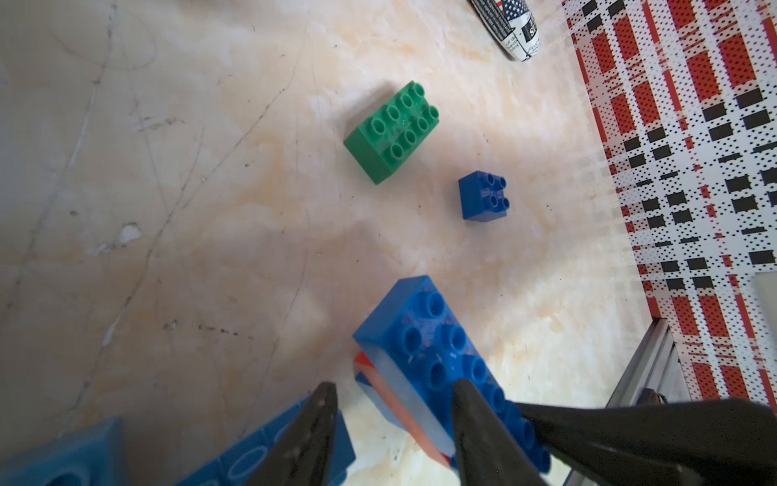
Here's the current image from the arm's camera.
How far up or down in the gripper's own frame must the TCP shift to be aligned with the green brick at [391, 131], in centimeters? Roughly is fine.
Up 7 centimeters.

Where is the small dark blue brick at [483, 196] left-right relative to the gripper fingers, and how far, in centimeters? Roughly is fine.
Right 7 centimeters.

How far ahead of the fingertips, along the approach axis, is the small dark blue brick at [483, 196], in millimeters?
137 millimeters.

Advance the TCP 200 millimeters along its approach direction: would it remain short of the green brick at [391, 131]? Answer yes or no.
No.

